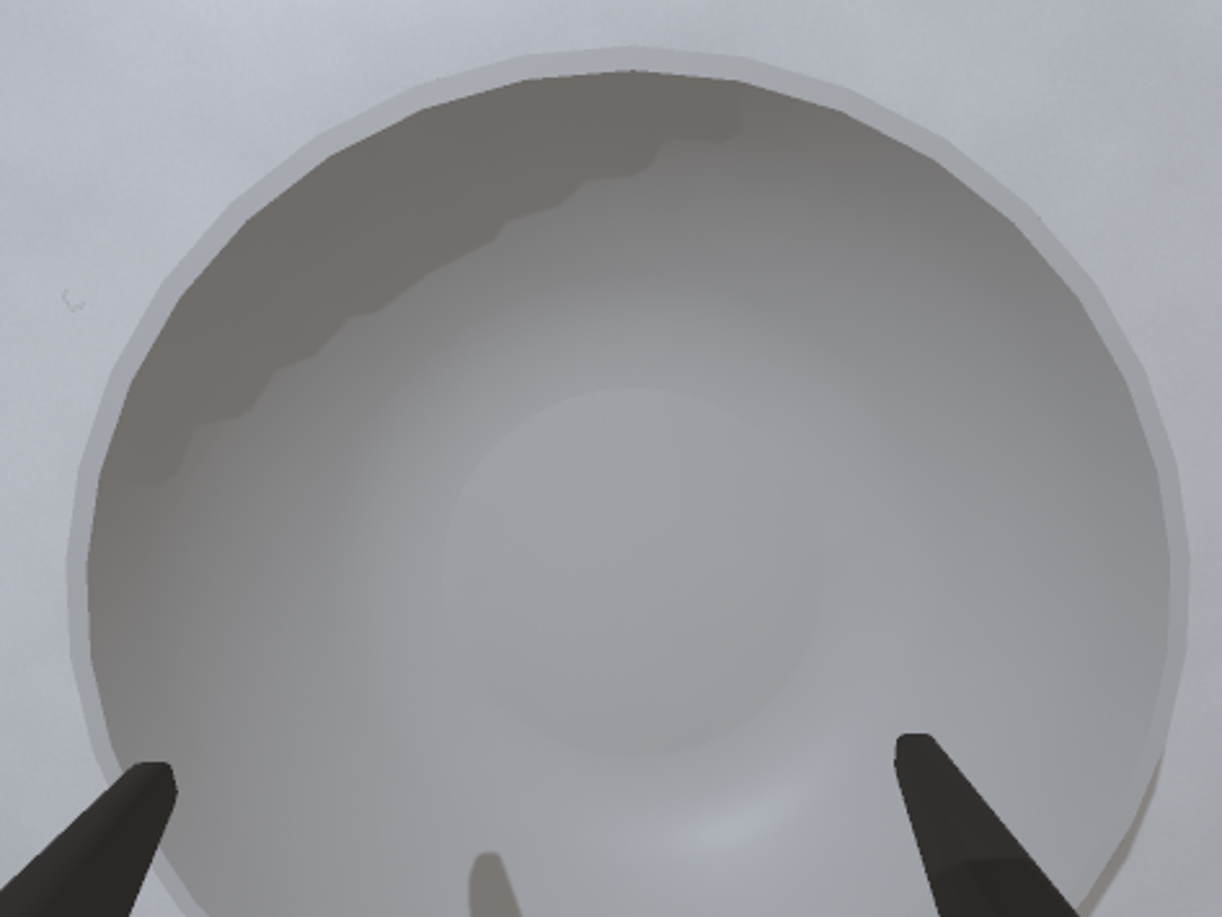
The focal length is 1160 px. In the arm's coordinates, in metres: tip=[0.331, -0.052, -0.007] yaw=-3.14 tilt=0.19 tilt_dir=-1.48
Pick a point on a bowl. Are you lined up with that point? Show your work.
Bowl: pixel (621, 574)
Spot straight below the gripper: (574, 569)
Gap right in the image ≈ 0.009 m
Gap up in the image ≈ -0.001 m
Image right, in the arm's axes = (cos(yaw), sin(yaw)) = (cos(-3.14), sin(-3.14)) = (-1.000, -0.002)
Image up, in the arm's axes = (-sin(yaw), cos(yaw)) = (0.002, -1.000)
Move = gap right × image right + gap up × image up = 0.009 × (-1.000, -0.002) + (-0.001) × (0.002, -1.000) = (-0.009, 0.001) m
Goal = tip + move = (0.331, -0.052) + (-0.009, 0.001) = (0.322, -0.051) m
Distance to move = √((-0.009)² + 0.001²) = 0.009 m
Lined up (within 0.02 m)? 0.009 < 0.02, so yes
